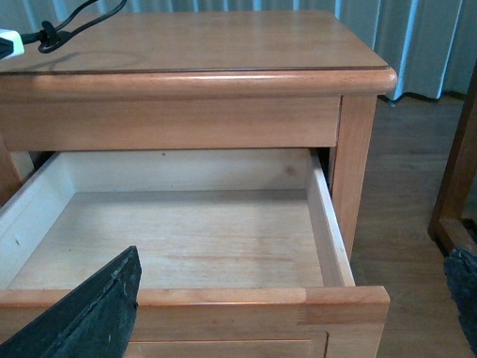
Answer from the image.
[request] Tell me how to nudge the arm so it's aiming right at the charger located at (2, 40).
[reply] 9.1 inches left, then 0.3 inches up
[request] How big is the gap between the gripper tips and the drawer located at (181, 234)?
[reply] around 15.0 inches
[request] Given the gripper's current pointing direction, how far ahead of the fingertips is the charger located at (2, 40)?
[reply] around 10.2 inches
